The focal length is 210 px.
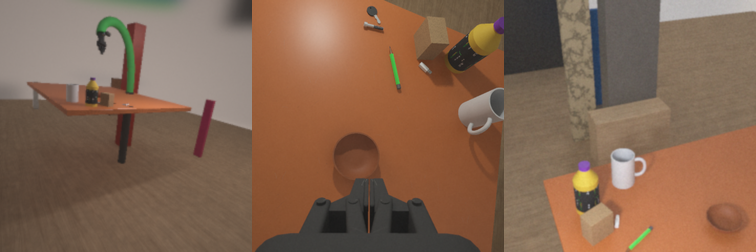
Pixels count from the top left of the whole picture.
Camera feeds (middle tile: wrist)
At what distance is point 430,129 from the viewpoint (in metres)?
0.510

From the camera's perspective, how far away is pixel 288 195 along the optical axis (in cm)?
39.9

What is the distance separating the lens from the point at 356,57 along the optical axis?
1.616ft

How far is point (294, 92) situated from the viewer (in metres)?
0.439

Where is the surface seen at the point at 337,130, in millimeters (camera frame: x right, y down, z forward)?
(-89, 10, 448)

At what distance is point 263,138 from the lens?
0.406 meters

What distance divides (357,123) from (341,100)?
0.063 metres

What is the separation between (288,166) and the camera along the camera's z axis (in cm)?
40.9

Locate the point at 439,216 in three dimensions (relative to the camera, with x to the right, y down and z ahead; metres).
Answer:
(0.139, 0.206, 0.473)

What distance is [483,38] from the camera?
44.4cm

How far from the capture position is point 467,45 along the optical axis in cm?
47.5

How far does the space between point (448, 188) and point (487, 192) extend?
0.112 metres

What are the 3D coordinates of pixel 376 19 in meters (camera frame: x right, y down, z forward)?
(-0.004, -0.272, 0.525)

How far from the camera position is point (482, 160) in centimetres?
53.2

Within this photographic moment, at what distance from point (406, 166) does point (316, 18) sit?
40.6 cm
